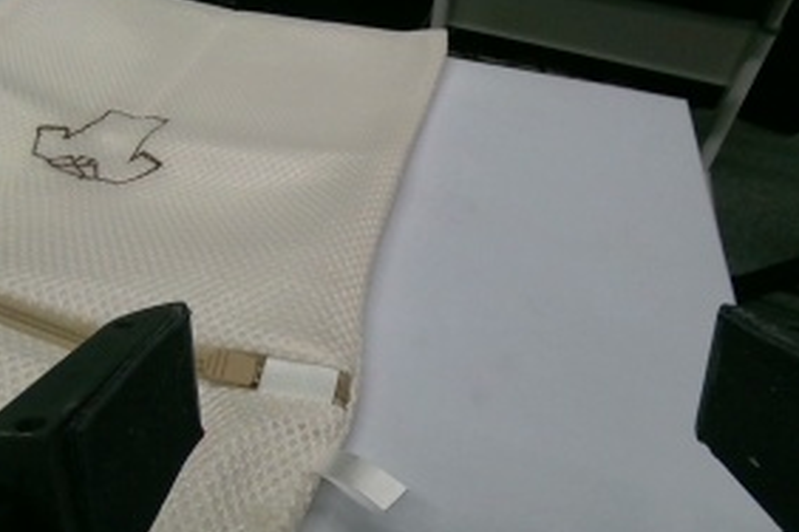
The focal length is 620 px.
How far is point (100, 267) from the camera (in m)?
0.235
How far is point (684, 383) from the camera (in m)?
0.225
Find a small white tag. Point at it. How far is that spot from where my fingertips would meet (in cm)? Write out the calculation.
Where the fingertips would meet: pixel (441, 346), depth ≈ 11.2 cm
Small white tag: pixel (366, 482), depth ≈ 18.7 cm
Ahead = object depth - fingertip depth = 18.7 - 11.2 = 7.5 cm
Right of the fingertips ≈ -1.7 cm
Down from the fingertips ≈ 4.6 cm
Total distance = √(ahead² + right² + down²) = √(7.5² + (-1.7)² + 4.6²) = 9.0 cm
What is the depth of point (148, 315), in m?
0.091
